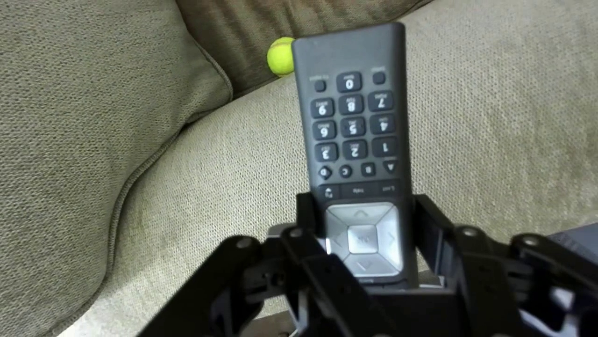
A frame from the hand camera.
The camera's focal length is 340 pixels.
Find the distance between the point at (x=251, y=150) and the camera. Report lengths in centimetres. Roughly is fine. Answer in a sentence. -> The camera sees the point at (x=251, y=150) at a depth of 37 centimetres.
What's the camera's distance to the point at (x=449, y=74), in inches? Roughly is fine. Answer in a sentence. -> The point at (x=449, y=74) has a depth from the camera of 13 inches.
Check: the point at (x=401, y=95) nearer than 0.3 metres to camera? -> Yes.
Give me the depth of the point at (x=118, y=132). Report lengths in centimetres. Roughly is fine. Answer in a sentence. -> Measured from the camera, the point at (x=118, y=132) is 36 centimetres away.
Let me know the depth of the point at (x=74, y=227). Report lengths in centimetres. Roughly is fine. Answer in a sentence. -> Relative to the camera, the point at (x=74, y=227) sits at a depth of 33 centimetres.
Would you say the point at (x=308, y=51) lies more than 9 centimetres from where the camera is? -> Yes.
